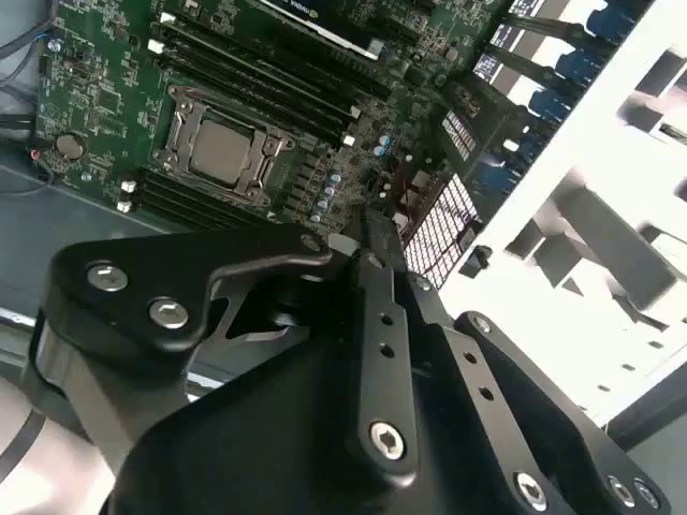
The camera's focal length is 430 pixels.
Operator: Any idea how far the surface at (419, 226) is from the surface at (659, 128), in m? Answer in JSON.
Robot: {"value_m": 0.193}
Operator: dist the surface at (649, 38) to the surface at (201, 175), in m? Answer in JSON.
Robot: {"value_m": 0.302}
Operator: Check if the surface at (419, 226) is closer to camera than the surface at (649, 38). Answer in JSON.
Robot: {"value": false}
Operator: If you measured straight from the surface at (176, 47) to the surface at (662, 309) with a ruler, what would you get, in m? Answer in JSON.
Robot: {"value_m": 0.364}
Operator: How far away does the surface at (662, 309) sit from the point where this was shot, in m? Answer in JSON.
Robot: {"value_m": 0.255}
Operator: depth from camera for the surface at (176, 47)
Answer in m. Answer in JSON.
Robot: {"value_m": 0.300}
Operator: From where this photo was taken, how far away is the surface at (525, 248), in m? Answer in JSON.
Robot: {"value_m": 0.359}
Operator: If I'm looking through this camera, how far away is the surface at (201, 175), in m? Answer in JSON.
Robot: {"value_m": 0.351}
